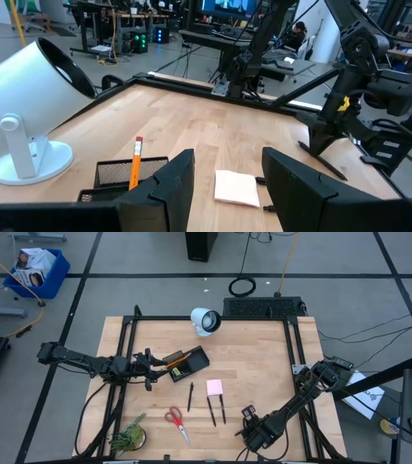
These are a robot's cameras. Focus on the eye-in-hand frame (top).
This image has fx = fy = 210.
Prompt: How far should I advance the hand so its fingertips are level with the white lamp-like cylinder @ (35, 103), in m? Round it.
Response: 0.16 meters

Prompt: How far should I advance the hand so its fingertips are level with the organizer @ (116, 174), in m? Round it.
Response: 0.17 meters

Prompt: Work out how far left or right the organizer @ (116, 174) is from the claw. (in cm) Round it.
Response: Left: 15 centimeters

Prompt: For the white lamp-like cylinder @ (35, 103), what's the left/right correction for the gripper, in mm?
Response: Left: 230 millimeters

